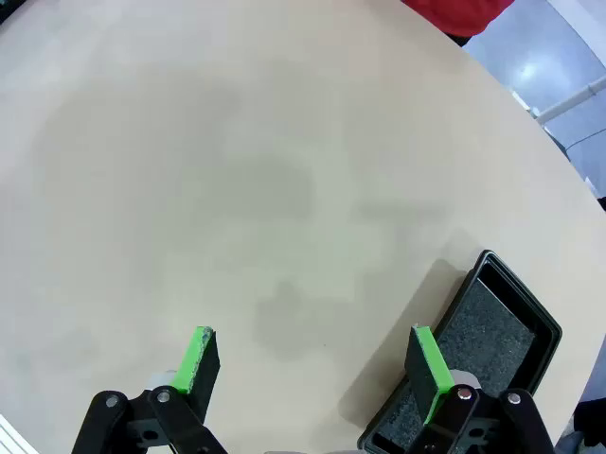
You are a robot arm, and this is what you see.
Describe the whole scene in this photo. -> A pale, mostly empty table with a curved edge is seen from above, with a black tray resting near its right side. Two black gripper fingers with bright green pads reach in from the bottom of the view. Past the table's edge there is something red at the top and a grey floor.
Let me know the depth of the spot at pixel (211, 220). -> About 246 mm
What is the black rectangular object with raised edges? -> It is a tray.
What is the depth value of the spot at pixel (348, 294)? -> About 255 mm
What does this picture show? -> It shows an open robot gripper above a light-coloured table that has a black tray on it.
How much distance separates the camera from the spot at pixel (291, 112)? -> About 270 mm
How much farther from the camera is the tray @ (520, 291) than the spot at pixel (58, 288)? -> About 40 mm
